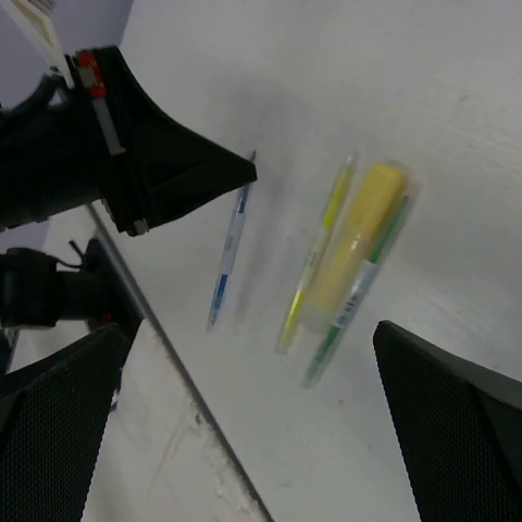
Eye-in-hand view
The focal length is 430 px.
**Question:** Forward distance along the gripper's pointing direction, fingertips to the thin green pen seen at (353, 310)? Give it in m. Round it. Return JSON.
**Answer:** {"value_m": 0.07}

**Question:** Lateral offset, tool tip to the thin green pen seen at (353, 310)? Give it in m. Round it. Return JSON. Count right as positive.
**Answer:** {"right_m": 0.07}

